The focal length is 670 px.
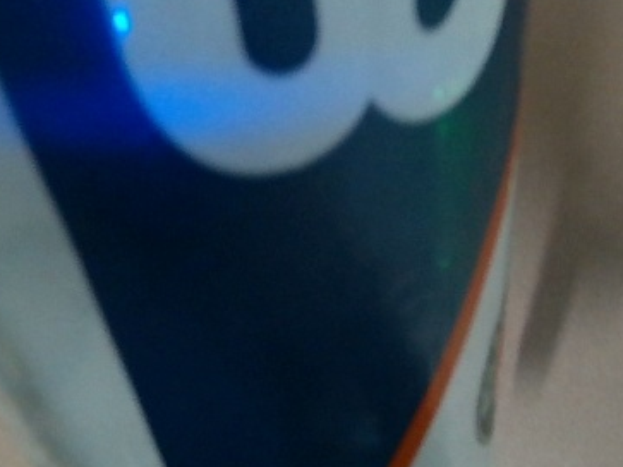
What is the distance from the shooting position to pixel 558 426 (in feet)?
0.554

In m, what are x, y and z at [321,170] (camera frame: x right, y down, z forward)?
(0.001, -0.005, 0.055)

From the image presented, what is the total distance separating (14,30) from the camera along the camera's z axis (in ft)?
0.170

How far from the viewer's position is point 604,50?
113mm

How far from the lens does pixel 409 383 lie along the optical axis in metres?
0.069

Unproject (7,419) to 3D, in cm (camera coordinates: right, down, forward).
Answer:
(-7.9, 4.9, 17.6)

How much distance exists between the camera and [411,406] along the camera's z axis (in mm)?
71

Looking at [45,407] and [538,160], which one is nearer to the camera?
[45,407]

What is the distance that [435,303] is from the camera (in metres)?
0.067

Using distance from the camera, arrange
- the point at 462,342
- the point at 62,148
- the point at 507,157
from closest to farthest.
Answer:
the point at 62,148 → the point at 462,342 → the point at 507,157

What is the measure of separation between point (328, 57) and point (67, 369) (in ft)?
0.120

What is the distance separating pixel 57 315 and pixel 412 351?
0.034 m

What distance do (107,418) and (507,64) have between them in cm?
8.4

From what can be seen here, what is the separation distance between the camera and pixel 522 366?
0.157m

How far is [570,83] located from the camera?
0.117 meters

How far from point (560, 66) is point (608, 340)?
70 millimetres

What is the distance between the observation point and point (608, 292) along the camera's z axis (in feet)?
0.468

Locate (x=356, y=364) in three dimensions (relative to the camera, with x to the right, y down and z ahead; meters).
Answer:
(0.004, 0.013, 0.065)

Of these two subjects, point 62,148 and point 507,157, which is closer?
point 62,148

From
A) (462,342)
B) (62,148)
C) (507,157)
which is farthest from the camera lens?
(507,157)

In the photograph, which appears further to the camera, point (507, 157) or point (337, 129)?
point (507, 157)

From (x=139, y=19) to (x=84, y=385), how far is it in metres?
0.033
